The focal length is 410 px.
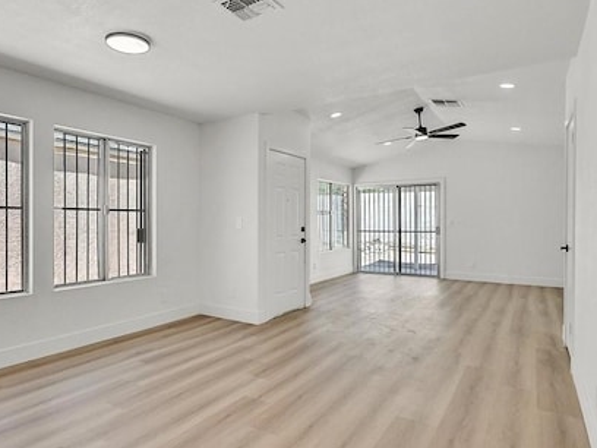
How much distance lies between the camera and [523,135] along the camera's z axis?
24.8 feet

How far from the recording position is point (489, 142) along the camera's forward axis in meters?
8.63

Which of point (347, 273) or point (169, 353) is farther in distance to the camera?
point (347, 273)

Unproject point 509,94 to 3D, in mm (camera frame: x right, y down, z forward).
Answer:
(2422, -1514, 5145)

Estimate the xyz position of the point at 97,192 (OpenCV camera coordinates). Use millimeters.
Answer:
(-2133, -332, 4101)

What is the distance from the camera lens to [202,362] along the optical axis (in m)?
3.48

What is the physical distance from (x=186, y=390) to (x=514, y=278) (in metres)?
7.39

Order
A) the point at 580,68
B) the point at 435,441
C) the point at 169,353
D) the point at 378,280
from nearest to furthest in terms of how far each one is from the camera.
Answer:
the point at 435,441, the point at 580,68, the point at 169,353, the point at 378,280

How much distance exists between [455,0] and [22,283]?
3914mm

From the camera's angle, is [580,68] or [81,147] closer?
[580,68]

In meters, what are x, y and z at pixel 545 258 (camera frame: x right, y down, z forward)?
(4.49, 0.64, 8.25)

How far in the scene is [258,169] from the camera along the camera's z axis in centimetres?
489

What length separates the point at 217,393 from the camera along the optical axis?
2.87 meters

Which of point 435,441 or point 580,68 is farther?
point 580,68

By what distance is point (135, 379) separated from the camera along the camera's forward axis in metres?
3.03

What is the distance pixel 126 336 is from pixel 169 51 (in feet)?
9.40

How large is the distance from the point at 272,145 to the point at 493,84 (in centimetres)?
252

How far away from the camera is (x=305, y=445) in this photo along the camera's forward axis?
7.40 feet

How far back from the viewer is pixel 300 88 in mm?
4005

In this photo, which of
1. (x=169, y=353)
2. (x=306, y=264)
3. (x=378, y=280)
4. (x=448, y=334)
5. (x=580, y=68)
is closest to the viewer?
(x=580, y=68)

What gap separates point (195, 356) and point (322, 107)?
357 cm

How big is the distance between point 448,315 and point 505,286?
3139 mm

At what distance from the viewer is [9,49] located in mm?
2824
